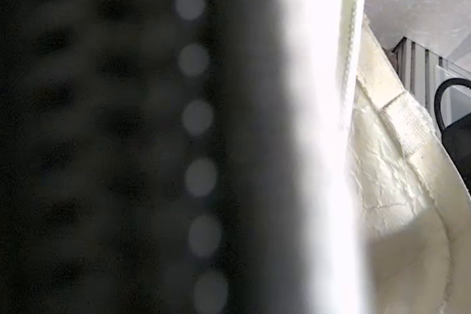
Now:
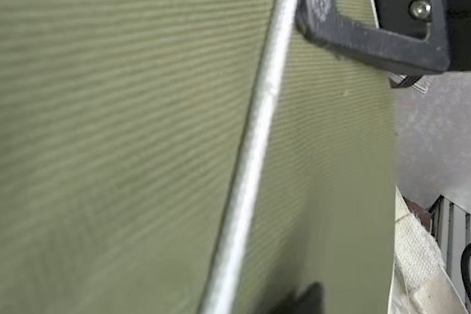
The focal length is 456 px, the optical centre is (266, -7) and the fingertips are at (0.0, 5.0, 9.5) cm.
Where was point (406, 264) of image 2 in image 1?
[403, 137]
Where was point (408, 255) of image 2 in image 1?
[405, 127]
